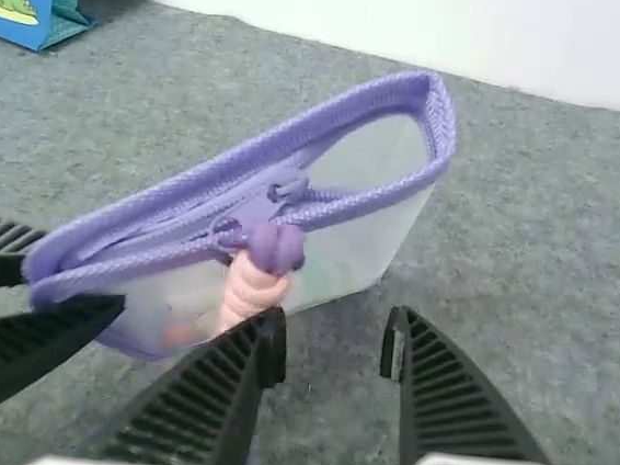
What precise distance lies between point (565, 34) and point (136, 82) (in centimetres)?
41.4

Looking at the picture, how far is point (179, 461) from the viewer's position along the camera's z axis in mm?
77

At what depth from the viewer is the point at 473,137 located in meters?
0.445

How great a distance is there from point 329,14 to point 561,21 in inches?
9.06

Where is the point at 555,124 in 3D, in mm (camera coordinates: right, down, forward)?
(232, -102, 460)

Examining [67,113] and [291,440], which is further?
[67,113]

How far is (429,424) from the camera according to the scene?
0.086 metres

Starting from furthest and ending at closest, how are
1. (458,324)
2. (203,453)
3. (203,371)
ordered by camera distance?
(458,324) > (203,371) > (203,453)

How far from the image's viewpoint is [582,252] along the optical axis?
35.9 cm

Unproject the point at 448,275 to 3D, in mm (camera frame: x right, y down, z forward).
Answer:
(97, 30, 344)

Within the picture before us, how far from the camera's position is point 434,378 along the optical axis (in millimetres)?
99

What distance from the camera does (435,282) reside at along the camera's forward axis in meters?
0.339

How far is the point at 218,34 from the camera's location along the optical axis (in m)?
0.557

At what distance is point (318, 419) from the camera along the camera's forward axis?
27.8 cm

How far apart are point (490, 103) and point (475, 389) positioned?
17.35 inches

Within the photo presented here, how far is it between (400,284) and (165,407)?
0.262 metres

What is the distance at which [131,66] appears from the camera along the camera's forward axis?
0.511 metres

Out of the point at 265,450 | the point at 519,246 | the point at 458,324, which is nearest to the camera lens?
the point at 265,450

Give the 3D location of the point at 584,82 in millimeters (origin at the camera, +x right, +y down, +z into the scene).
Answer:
(271, -148, 481)

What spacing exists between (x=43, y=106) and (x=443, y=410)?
1.590 ft

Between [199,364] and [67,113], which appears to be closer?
[199,364]

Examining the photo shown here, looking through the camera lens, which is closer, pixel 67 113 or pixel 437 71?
pixel 67 113

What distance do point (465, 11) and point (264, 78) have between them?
0.680ft
